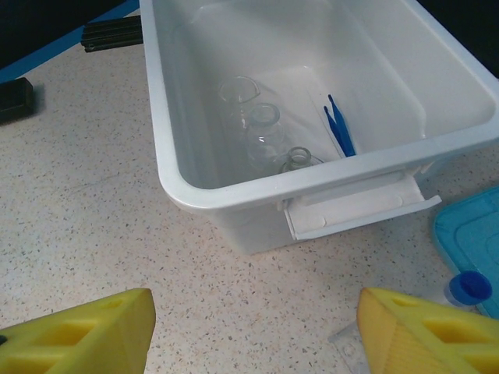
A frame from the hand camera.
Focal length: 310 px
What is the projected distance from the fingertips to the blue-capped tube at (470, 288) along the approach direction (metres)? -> 0.045 m
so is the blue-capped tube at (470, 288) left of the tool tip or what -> no
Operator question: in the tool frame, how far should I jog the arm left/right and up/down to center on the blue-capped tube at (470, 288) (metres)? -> 0.107 m right / 0.038 m down
